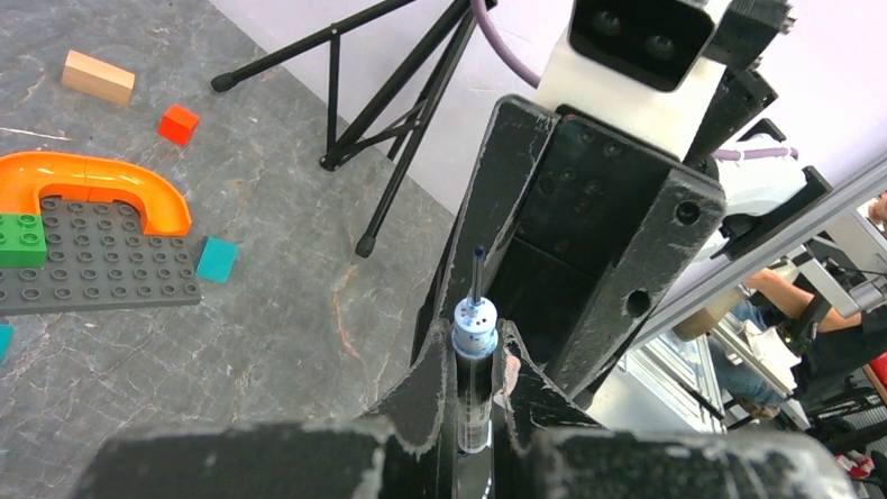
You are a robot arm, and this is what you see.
Turn the image a quarter turn counterclockwise. Which of the orange arch or the grey studded baseplate would then be further right? Answer in JSON.
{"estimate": "the grey studded baseplate"}
Does the grey studded baseplate come after or before the image centre in a left-to-right scan? Answer in JSON.
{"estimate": "before"}
